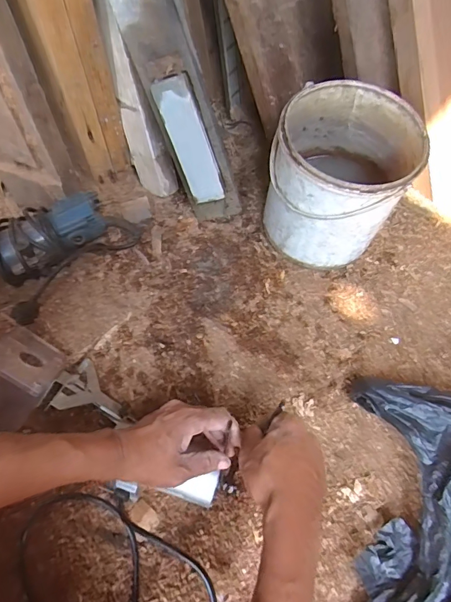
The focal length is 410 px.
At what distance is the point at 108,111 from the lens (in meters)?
0.631

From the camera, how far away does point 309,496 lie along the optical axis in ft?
1.215

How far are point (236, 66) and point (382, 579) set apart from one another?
79.7 cm

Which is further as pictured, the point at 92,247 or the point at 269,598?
the point at 92,247

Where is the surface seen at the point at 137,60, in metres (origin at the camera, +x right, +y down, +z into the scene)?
(-0.115, -0.315, 0.543)

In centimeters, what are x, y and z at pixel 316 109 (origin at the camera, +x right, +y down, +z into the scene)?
(12.5, -26.4, 57.1)

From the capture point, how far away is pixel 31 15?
492 millimetres

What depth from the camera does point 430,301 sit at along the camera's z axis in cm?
60.9

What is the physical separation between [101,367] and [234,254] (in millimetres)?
263

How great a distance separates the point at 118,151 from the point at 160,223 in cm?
14.6

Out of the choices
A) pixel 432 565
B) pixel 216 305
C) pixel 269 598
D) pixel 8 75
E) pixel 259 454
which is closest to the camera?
pixel 269 598

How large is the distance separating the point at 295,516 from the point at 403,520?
0.677ft

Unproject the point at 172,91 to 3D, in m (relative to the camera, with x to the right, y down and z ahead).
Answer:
(-0.069, -0.274, 0.541)

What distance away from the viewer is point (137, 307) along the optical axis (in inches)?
24.57

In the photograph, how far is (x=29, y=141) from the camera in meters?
0.575

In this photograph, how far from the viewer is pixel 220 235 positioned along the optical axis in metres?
0.673

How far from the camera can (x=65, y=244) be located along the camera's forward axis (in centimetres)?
62.9

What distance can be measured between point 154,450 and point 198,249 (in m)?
0.346

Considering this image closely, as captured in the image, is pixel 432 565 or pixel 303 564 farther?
pixel 432 565

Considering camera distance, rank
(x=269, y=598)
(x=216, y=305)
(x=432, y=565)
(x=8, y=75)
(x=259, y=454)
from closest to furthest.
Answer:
(x=269, y=598) < (x=259, y=454) < (x=432, y=565) < (x=8, y=75) < (x=216, y=305)

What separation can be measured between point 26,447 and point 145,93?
473 mm

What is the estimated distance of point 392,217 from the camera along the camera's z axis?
661mm

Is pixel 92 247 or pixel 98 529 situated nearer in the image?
pixel 98 529
